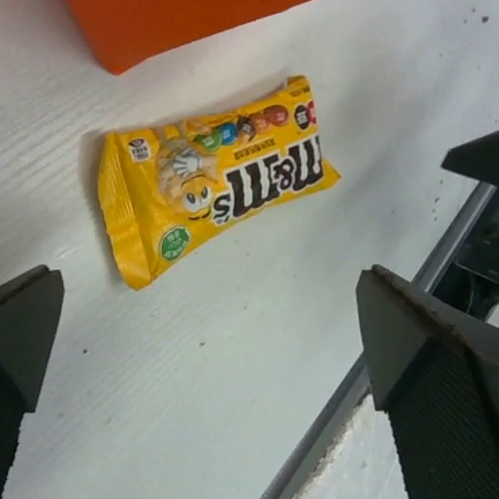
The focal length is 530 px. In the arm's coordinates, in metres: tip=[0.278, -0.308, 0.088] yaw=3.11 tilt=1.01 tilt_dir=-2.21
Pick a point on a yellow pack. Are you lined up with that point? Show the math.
Yellow pack: at (177, 184)
Spot straight below the gripper: (70, 265)
Offset right in the picture ≈ 0.040 m
Offset up in the picture ≈ 0.032 m
Picture right, in the arm's axes = (cos(yaw), sin(yaw)) = (cos(3.11), sin(3.11)) = (-1.000, 0.032)
Picture up, in the arm's axes = (-sin(yaw), cos(yaw)) = (-0.032, -1.000)
Move = offset right × picture right + offset up × picture up = 0.040 × (-1.000, 0.032) + 0.032 × (-0.032, -1.000) = (-0.041, -0.031) m
Goal = tip + move = (0.278, -0.308) + (-0.041, -0.031) = (0.237, -0.339) m
Distance to move = √((-0.041)² + (-0.031)²) = 0.051 m
Lined up (within 0.02 m)? 0.051 ≥ 0.02, so no
